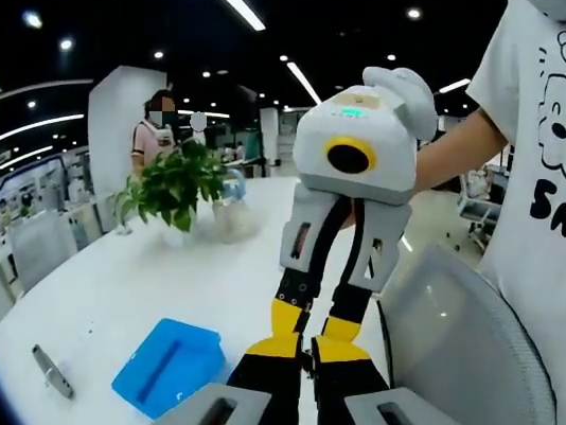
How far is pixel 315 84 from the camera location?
4.52 meters

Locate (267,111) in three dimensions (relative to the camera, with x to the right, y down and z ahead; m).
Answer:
(-0.460, -2.683, 5.546)

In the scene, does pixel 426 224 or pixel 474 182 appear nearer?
pixel 474 182

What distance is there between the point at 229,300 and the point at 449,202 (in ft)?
13.40

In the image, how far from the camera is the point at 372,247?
5.40 inches

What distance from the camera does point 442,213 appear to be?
8.853 ft

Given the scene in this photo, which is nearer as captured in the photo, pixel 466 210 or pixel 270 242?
pixel 270 242

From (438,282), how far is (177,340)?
0.44 m

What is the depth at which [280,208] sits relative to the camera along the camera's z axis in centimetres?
98.4

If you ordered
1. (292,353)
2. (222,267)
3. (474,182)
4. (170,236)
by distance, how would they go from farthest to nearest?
(474,182) → (170,236) → (222,267) → (292,353)

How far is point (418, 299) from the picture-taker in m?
0.29

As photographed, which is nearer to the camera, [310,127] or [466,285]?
[310,127]

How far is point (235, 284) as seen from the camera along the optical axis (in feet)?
1.59

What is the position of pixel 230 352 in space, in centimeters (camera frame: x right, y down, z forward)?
(-9.2, 22.3, 30.5)

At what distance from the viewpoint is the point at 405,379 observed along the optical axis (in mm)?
215

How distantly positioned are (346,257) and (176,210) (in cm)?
50.6

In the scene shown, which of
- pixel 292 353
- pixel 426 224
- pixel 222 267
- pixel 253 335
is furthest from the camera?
pixel 426 224

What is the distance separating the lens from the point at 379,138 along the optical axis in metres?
0.11

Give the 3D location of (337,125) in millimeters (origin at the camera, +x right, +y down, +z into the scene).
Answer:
(30, -51, 120)

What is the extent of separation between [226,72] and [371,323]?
15.024 feet

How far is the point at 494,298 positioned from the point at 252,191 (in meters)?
1.27

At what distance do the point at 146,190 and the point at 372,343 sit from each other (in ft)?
2.28

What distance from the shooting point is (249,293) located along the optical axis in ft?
1.49
